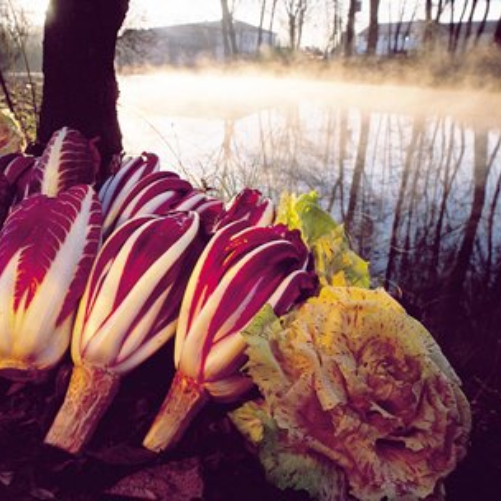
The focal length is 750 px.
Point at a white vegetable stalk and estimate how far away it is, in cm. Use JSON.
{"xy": [124, 315], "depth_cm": 61.9}
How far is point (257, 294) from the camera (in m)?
0.63
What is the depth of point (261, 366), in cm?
59.4
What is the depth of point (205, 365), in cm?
61.2
